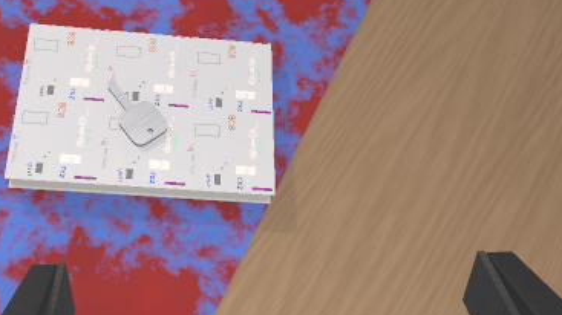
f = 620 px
left or right of the jaws: the spot at <176, 178>
Answer in a sentence. -> For the spot at <176, 178>, it's left.
Distance from the jaw tips to the key along the approach axis? Tell me briefly. -> Estimated 253 mm.
gripper has to go left to reach the key? -> yep
To grab the book, do I steer left or right? Tell me briefly. -> Left for the book.
Along the gripper's pointing direction, how far is the fingertip plane from the book? Tell me briefly. -> About 289 mm, forward only.
Along the approach axis only, how far from the fingertips to the spot at <176, 178>? Answer in a sentence. -> It's 222 mm.
